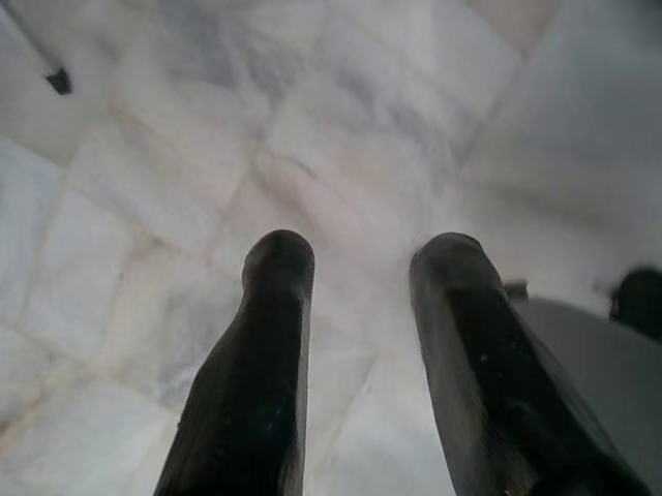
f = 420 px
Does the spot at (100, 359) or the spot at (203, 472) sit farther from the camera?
The spot at (100, 359).
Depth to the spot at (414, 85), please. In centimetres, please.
59.7 centimetres.
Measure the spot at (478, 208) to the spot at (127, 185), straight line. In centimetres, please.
54.0 centimetres.
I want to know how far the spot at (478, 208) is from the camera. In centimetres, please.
60.6 centimetres.
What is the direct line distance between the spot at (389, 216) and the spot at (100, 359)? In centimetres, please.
52.2 centimetres.
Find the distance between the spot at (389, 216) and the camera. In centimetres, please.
61.4 centimetres.
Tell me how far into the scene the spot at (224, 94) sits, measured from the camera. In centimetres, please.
62.5 centimetres.
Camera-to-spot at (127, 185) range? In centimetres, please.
65.1 centimetres.
